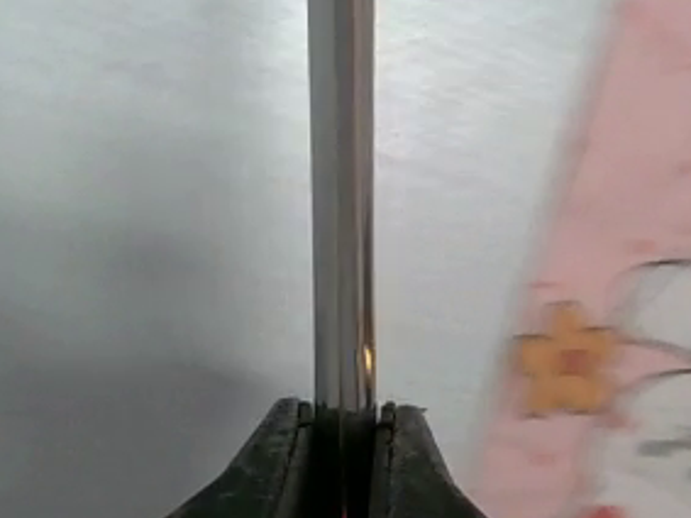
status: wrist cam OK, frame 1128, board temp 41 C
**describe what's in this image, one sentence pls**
A shiny, narrow object stands upright in view between two dark gripper jaws, over a pale whitish surface with a pink flower-patterned area on the right.

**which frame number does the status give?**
The status gives frame 1128.

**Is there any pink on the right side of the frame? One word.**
Yes

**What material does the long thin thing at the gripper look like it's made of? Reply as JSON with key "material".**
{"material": "metal"}

**Estimate how far the spot at pixel (x=13, y=497) lies from the thin metal strip located at (x=335, y=91) in the physical scene.**
0.099 meters

